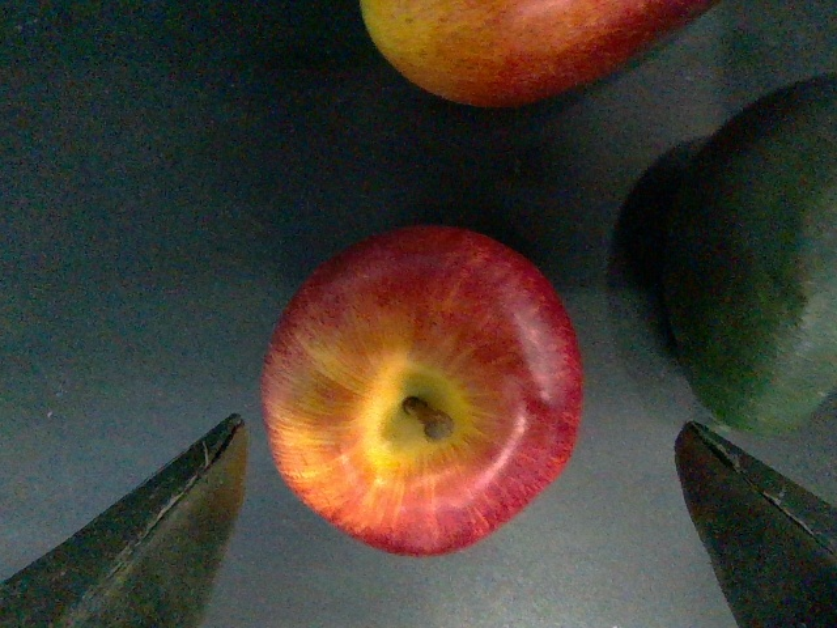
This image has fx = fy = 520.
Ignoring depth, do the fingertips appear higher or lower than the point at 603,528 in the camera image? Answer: Higher
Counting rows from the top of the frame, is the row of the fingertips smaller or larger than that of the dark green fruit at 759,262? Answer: Larger
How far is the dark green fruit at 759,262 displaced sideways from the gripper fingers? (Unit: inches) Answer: 3 inches to the right
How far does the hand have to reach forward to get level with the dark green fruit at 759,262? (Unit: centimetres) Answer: Around 4 centimetres
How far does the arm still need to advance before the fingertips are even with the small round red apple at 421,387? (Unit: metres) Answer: Around 0.01 metres
